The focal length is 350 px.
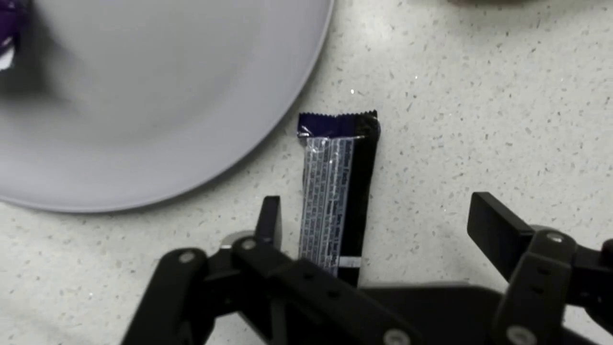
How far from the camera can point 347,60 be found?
19.4 cm

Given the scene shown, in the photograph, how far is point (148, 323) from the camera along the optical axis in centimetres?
8.4

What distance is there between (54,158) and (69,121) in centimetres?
2.0

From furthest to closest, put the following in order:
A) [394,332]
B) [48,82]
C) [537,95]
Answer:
[537,95] > [48,82] > [394,332]

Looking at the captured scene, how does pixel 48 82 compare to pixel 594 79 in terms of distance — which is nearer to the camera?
pixel 48 82

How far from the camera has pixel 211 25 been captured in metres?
0.18

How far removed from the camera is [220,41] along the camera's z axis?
0.19 meters

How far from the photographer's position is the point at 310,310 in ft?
0.27

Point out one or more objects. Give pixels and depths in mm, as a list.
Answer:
- dark purple wrapped bar (330, 191): 192 mm

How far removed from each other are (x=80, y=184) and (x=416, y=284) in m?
0.20

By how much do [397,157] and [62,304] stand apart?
0.700 feet

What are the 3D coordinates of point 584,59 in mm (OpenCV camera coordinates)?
(160, -66, 204)

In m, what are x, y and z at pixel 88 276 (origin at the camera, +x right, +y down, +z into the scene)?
(-0.128, 0.060, 0.204)

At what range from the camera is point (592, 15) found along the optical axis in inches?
7.90

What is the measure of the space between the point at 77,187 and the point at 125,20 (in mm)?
91

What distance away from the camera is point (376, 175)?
0.675 ft

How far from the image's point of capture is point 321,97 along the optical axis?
0.641ft

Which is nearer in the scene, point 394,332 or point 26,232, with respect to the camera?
point 394,332
